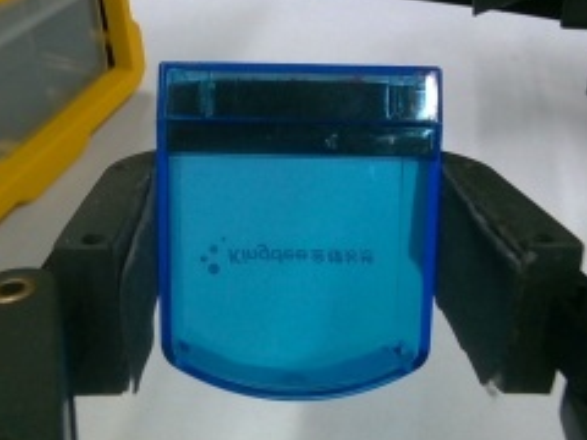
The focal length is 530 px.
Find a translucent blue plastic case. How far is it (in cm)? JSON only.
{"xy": [297, 145], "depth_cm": 8.4}
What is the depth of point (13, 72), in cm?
27.9
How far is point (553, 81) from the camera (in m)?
0.391
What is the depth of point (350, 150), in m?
0.084
